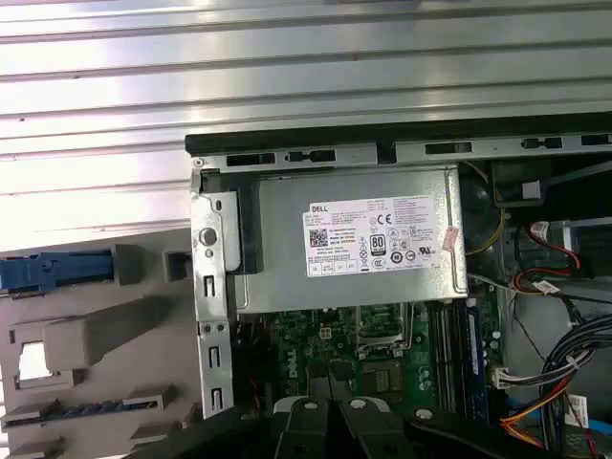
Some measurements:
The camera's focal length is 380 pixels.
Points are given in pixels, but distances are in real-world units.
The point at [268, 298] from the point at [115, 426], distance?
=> Around 25.9 cm
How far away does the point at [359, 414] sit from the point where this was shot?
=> Around 11.0 cm
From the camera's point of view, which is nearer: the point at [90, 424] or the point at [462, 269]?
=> The point at [462, 269]
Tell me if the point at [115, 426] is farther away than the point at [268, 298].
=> Yes
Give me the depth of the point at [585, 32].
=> Around 39.6 cm
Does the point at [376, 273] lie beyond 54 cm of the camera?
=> No
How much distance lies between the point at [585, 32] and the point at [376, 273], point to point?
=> Around 39.0 cm
